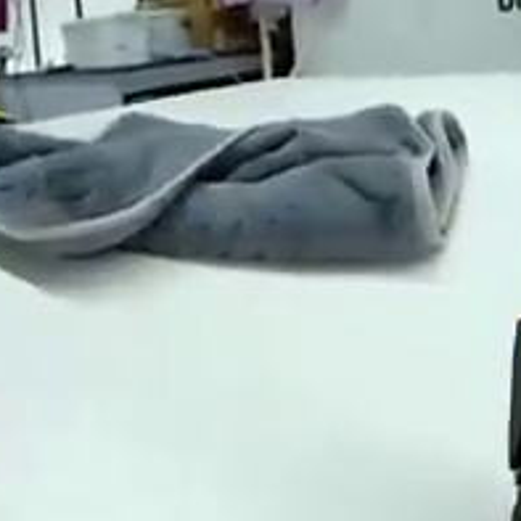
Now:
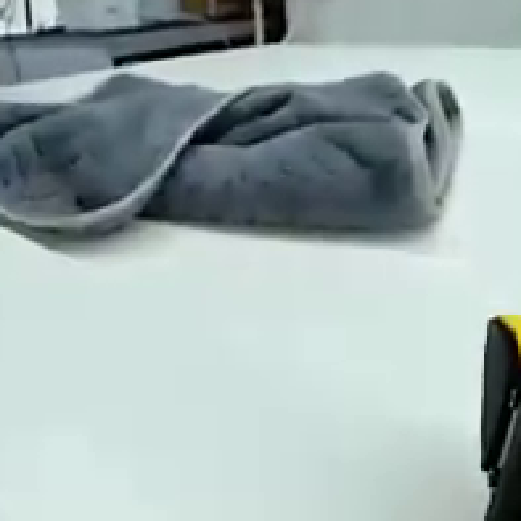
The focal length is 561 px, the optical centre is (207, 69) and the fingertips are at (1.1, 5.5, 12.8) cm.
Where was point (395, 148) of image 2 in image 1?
[399, 182]
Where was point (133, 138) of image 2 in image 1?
[141, 175]
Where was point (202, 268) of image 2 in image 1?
[212, 304]
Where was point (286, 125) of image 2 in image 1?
[293, 161]
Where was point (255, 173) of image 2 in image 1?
[262, 209]
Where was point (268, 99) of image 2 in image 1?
[273, 136]
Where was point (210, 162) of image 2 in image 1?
[217, 200]
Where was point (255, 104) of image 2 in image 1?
[260, 142]
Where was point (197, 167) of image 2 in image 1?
[204, 205]
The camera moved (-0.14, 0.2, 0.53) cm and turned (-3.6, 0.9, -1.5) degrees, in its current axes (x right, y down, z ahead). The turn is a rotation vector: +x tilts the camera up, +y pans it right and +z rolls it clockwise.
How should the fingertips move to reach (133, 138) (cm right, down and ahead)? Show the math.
In image 1: (141, 175)
Lens distortion: small
Without the rotation = (141, 175) rotated by (3.6, -0.9, 1.5) degrees = (130, 137)
Parallax in x = 130 - 133 = -3 px, too small to triangulate
Depth by eye ≈ 29.5 cm
Right of the camera = (x - centre x) × depth / focal length = (133 - 207) × 29.5 / 561 = -3.9 cm
Down from the camera = (y - centre y) × depth / focal length = (138 - 69) × 29.5 / 561 = 3.6 cm
From the fingertips = (right, down, depth) - fingertips = (-3.9, 3.6, 29.5) - (1.1, 5.5, 12.8) = (-5.0, -1.9, 16.7) cm
Would closing now pinch that exact spot? no
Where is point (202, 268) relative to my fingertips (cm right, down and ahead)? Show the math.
In image 1: (212, 304)
Lens distortion: too large to triangulate
Depth by eye ≈ 23.1 cm
Right of the camera ≈ -0.2 cm
Down from the camera ≈ 8.6 cm
From the fingertips = (right, down, depth) - fingertips = (-0.2, 8.6, 23.1) - (1.1, 5.5, 12.8) = (-1.3, 3.1, 10.3) cm
Would closing now pinch that exact spot? no
